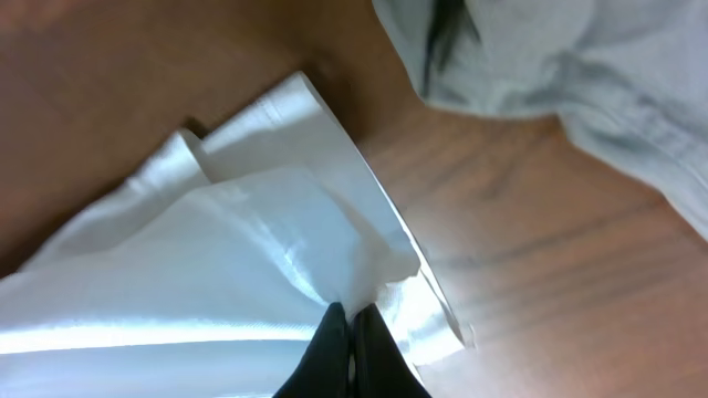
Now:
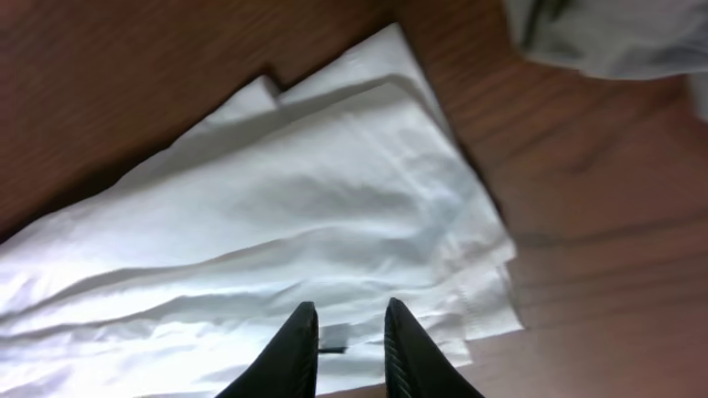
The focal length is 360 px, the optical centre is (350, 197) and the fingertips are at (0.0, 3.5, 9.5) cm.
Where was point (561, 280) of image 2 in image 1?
[490, 295]
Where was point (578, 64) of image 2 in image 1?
[466, 109]
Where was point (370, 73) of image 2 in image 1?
[284, 118]
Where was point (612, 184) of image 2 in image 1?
[519, 205]
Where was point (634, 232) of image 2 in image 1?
[545, 246]
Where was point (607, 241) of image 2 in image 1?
[525, 256]
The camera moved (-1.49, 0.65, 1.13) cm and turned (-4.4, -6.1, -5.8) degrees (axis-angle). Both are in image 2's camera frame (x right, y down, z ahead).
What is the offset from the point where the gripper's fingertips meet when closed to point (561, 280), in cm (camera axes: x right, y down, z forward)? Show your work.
In image 1: (490, 295)
Lens distortion: small
With the camera's turn undone = (490, 295) rotated by (4.4, 6.1, 5.8) degrees = (523, 286)
Parallax in x = 523 − 561 = -38 px
Pixels from centre = 523 − 350 = 173 px
Depth = (focal length × move right − pixels from centre × move ahead) / parallax = (360 × (-1.49) − 173 × 1.13) / (-38) = (-536.4 − 195.49) / (-38) = -731.89 / (-38) = 19.3 cm
Right of the camera = (x − centre x) × depth / focal length = (561 − 350) × 19.3 / 360 = 11.3 cm
Down from the camera = (y − centre y) × depth / focal length = (280 − 197) × 19.3 / 360 = 4.4 cm
Offset = (right, down, depth) − fingertips = (11.3, 4.4, 19.3) − (0.0, 3.5, 9.5) = (11.3, 0.9, 9.8) cm
Between the fingers? no
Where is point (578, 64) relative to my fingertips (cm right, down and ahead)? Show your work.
In image 1: (466, 109)
Lens distortion: small
With the camera's turn undone = (466, 109) rotated by (4.4, 6.1, 5.8) degrees = (523, 90)
Parallax in x = 523 − 578 = -55 px
Pixels from centre = 523 − 350 = 173 px
Depth = (focal length × move right − pixels from centre × move ahead) / parallax = (360 × (-1.49) − 173 × 1.13) / (-55) = (-536.4 − 195.49) / (-55) = -731.89 / (-55) = 13.3 cm
Right of the camera = (x − centre x) × depth / focal length = (578 − 350) × 13.3 / 360 = 8.4 cm
Down from the camera = (y − centre y) × depth / focal length = (64 − 197) × 13.3 / 360 = -4.9 cm
Offset = (right, down, depth) − fingertips = (8.4, -4.9, 13.3) − (0.0, 3.5, 9.5) = (8.4, -8.4, 3.8) cm
Between the fingers? no
